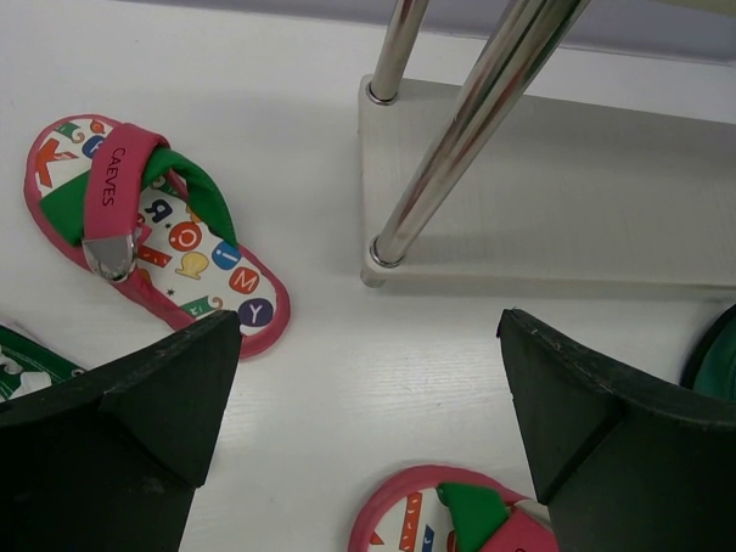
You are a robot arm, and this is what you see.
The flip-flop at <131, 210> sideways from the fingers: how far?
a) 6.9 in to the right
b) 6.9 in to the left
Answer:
b)
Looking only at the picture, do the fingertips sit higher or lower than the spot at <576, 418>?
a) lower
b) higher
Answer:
b)
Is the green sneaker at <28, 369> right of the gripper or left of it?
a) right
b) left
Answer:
b)
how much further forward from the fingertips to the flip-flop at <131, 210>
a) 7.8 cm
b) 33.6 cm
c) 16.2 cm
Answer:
c)
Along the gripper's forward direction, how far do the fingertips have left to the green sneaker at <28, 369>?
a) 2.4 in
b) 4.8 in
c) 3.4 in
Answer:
a)
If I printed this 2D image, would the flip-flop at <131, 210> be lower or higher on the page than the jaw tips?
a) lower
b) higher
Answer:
b)
